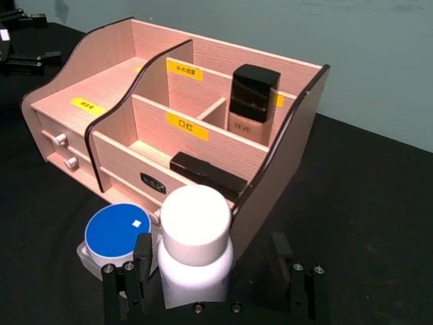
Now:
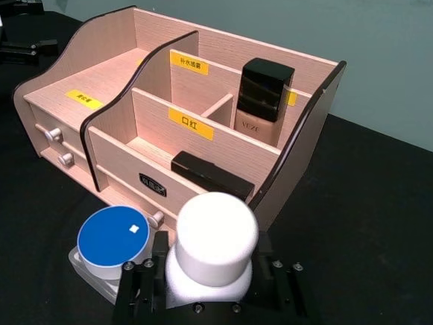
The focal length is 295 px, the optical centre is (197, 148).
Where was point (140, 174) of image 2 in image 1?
[141, 174]
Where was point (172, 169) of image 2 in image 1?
[171, 168]
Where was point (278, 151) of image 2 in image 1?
[267, 149]
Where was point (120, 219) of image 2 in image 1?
[123, 215]
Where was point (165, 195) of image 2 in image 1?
[164, 192]
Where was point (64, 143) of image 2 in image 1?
[69, 148]
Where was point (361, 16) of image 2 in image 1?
[346, 22]
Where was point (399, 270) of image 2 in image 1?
[385, 257]
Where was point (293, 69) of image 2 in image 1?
[279, 73]
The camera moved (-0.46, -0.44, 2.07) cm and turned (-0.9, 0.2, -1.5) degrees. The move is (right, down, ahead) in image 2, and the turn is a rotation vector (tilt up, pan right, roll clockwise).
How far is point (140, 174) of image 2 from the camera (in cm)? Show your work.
Same point in image 1: (141, 174)
Lens distortion: small
With the camera's turn undone = (141, 174) rotated by (0.9, -0.2, 1.5) degrees = (139, 168)
Parallax in y = 168 − 174 = -6 px, too small to triangulate
Estimated depth ≈ 24.6 cm
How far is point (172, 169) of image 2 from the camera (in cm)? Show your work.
Same point in image 1: (171, 168)
Lens distortion: small
With the camera's turn undone = (171, 168) rotated by (0.9, -0.2, 1.5) degrees = (170, 163)
Parallax in y = 163 − 169 = -6 px, too small to triangulate
Estimated depth ≈ 27.3 cm
